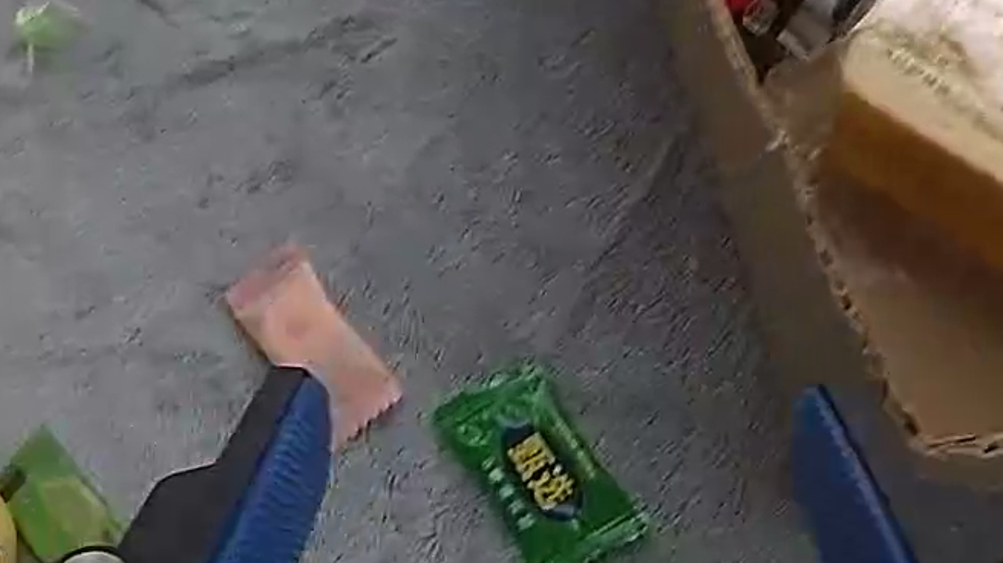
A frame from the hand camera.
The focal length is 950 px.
1. Viewing this image upside down (turned, not mirrored), which side of the dark green candy packet at (567,513) is the pink sachet at (287,314) on, left or right?
Options: left | right
right
2. If the dark green candy packet at (567,513) and the pink sachet at (287,314) got mixed up and traded places, where would the dark green candy packet at (567,513) sit relative to the pink sachet at (287,314) afterward, left or right?
Options: right | left
left
